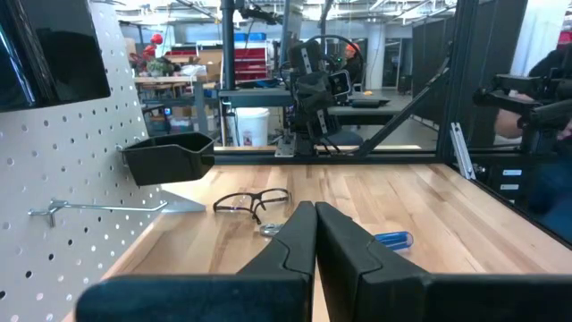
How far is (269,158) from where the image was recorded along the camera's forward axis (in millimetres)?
767

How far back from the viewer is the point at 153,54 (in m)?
3.220

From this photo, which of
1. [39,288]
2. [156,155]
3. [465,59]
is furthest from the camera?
[465,59]

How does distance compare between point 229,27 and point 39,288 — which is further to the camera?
point 229,27

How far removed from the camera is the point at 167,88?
3.064 metres

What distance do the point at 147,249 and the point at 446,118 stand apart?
0.703 metres

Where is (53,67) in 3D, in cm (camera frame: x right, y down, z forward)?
(-17.0, -7.0, 20.7)

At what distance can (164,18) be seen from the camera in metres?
4.393

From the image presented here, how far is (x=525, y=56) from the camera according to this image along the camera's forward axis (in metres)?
3.344

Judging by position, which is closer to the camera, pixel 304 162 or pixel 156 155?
pixel 156 155

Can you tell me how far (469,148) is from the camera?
780mm

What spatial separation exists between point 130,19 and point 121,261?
197.49 inches

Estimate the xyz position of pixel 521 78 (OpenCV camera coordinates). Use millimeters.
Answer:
(623, -229, 766)

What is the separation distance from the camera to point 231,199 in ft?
1.889

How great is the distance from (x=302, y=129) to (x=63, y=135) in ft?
1.686

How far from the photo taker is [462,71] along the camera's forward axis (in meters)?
0.665

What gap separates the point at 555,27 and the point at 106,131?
458.7 centimetres

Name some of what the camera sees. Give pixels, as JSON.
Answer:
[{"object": "bare metal hook", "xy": [99, 208]}]
